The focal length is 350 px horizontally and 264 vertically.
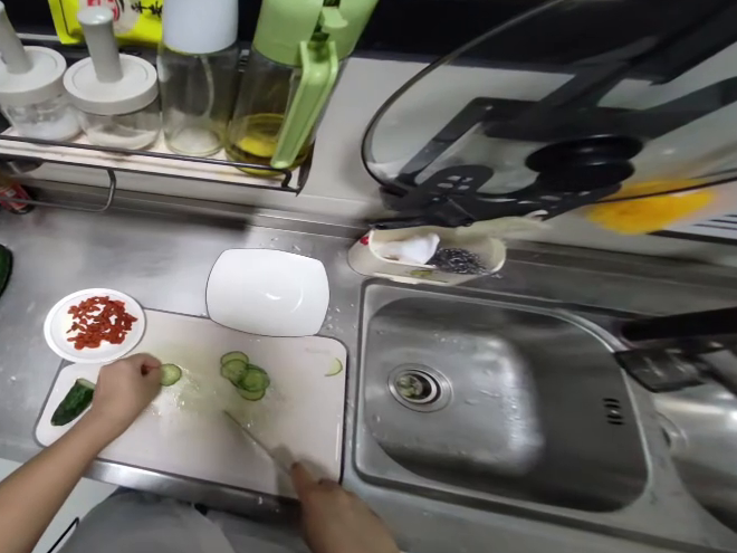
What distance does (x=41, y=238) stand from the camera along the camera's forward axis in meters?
0.455

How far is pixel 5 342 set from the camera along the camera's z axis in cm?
36.3

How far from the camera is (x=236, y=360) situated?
1.608 feet

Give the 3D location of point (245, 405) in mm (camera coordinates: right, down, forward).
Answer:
(-147, 233, 474)

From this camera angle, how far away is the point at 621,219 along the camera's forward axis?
0.596 m

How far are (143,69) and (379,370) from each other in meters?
0.755

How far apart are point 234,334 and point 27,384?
1.044 feet

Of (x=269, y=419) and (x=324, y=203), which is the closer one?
(x=269, y=419)

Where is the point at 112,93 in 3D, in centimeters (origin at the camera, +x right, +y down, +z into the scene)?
(-18.1, -19.6, 22.5)

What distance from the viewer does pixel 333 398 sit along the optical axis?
530 millimetres

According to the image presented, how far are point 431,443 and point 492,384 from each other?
197mm

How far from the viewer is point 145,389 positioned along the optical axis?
36.7cm

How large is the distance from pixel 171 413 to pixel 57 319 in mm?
239

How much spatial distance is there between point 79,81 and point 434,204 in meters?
0.392

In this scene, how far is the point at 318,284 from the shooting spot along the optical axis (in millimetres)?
582

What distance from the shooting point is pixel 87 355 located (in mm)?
391

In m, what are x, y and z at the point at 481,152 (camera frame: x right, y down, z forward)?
(0.108, -0.179, 0.495)

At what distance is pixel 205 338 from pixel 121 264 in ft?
0.702

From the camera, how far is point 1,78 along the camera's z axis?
7.37 inches
